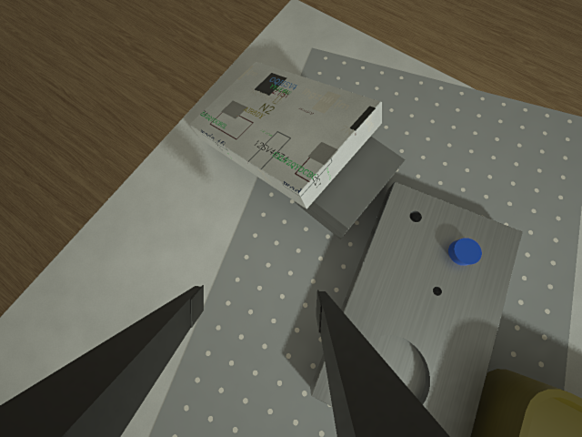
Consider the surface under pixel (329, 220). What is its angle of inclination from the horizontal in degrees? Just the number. 90
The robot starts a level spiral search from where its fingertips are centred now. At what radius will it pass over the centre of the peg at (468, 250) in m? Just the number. 0.151
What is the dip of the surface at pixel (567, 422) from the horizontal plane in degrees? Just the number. 0
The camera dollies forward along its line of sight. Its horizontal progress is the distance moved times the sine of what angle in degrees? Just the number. 15
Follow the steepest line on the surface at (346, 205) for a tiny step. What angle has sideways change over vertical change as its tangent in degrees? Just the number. 90
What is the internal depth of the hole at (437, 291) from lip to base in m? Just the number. 0.011
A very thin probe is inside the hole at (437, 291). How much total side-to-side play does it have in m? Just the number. 0.007
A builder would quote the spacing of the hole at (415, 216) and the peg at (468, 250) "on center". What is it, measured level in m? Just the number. 0.043
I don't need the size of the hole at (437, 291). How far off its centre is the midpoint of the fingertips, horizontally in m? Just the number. 0.125
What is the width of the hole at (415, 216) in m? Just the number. 0.010
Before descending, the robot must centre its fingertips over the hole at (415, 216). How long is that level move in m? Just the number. 0.132
